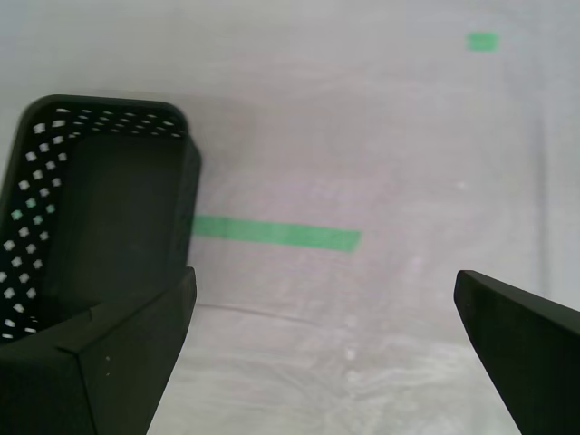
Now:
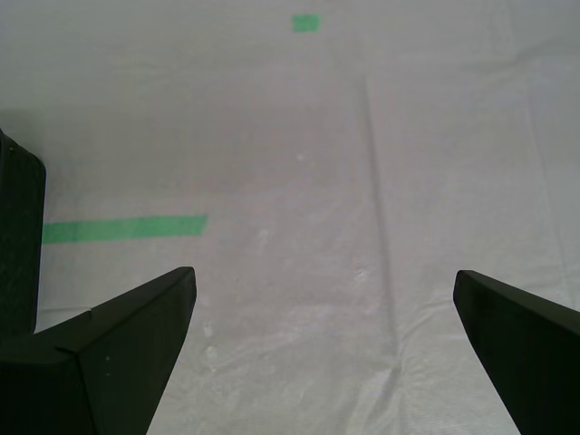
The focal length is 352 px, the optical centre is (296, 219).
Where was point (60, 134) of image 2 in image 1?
[219, 126]
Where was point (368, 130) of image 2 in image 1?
[539, 168]
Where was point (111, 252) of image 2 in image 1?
[259, 255]
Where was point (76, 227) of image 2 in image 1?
[227, 223]
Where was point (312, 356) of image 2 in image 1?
[456, 400]
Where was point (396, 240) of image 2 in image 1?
[560, 291]
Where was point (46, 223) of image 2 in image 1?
[198, 215]
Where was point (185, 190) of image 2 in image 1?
[340, 203]
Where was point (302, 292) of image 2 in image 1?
[452, 329]
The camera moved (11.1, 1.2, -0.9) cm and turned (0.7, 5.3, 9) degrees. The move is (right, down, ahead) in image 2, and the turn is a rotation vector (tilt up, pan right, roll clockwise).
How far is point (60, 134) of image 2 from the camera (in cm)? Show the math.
In image 1: (219, 126)
Lens distortion: small
With the camera's turn undone = (219, 126) rotated by (-0.7, -5.3, -9) degrees = (171, 144)
Parallax in x = 171 − 60 = 111 px
Pixels from centre = 171 − 296 = -125 px
Depth = (focal length × move right − pixels from centre × move ahead) ÷ parallax = (352 × 11.1 − (-125) × (-0.9)) ÷ 111 = (3907.2 − 112.5) ÷ 111 = 3794.7 ÷ 111 = 34.2 cm
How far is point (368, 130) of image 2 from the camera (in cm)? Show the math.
In image 1: (539, 168)
Lens distortion: small
With the camera's turn undone = (539, 168) rotated by (-0.7, -5.3, -9) degrees = (484, 142)
Parallax in x = 484 − 368 = 116 px
Pixels from centre = 484 − 296 = 188 px
Depth = (focal length × move right − pixels from centre × move ahead) ÷ parallax = (352 × 11.1 − 188 × (-0.9)) ÷ 116 = (3907.2 − (-169.2)) ÷ 116 = 4076.4 ÷ 116 = 35.1 cm
